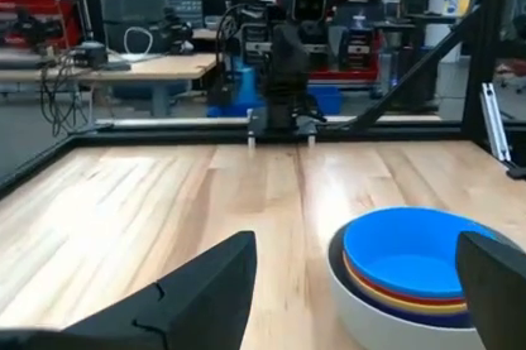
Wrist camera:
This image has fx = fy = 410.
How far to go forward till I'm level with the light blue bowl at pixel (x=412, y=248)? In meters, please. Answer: 0.217 meters
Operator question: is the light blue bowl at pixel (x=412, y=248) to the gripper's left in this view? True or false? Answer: false
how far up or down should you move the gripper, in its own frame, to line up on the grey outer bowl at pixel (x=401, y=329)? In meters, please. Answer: 0.118 meters down
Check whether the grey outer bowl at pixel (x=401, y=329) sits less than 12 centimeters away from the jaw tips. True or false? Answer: false
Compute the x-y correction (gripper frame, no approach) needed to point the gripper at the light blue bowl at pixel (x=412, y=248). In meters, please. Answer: 0.068 meters right; 0.120 meters down
